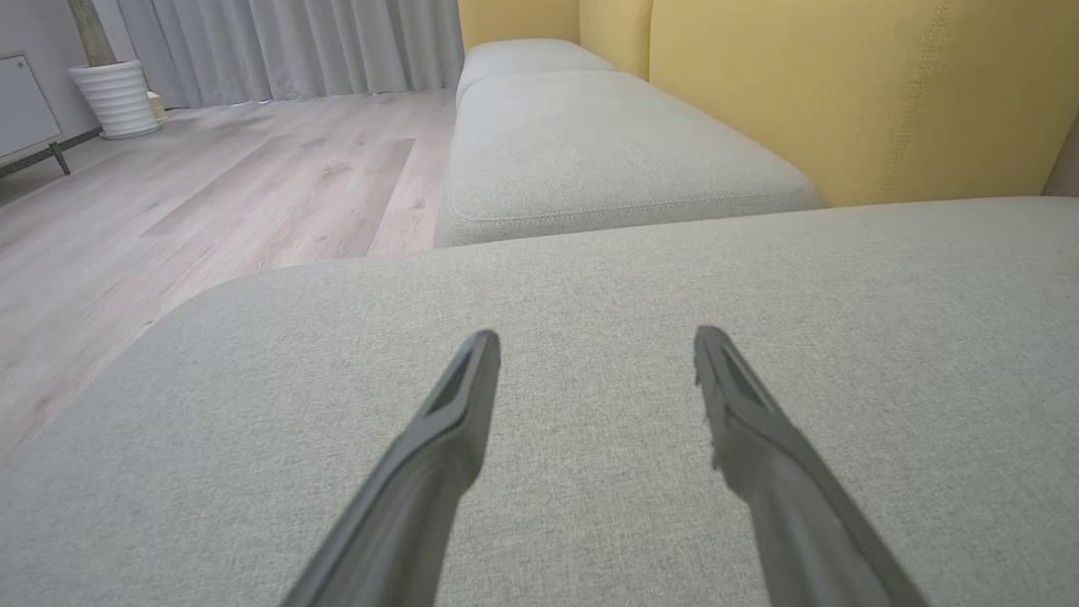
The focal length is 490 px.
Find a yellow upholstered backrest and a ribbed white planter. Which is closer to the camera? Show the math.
Yellow upholstered backrest: at (888, 39), depth ≈ 62.5 cm
Ribbed white planter: at (110, 83), depth ≈ 245.1 cm
Comparison: 62.5 < 245.1
Closer: yellow upholstered backrest
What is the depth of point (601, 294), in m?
0.38
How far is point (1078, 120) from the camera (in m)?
0.68
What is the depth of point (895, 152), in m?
0.66
